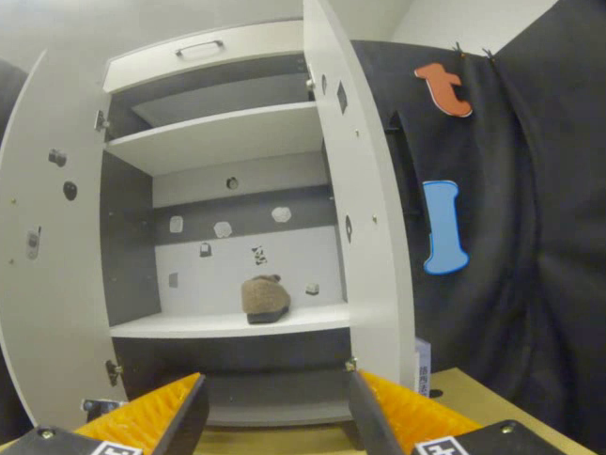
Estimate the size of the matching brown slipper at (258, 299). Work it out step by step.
Real span ≈ 9.1 cm
Edges: (240, 301), (289, 297)
Span in pixels = √((289 − 240)² + (301 − 297)²) = 49 px
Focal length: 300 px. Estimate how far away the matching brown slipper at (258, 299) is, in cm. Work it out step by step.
Depth = focal length × real span / span in pixels = 300 × 9.1 / 49 = 55.7 cm
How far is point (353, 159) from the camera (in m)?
0.300
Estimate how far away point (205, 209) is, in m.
0.817
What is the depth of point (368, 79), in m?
0.835
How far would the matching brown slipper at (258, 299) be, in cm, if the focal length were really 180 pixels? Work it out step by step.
Depth = focal length × real span / span in pixels = 180 × 9.1 / 49 = 33.4 cm
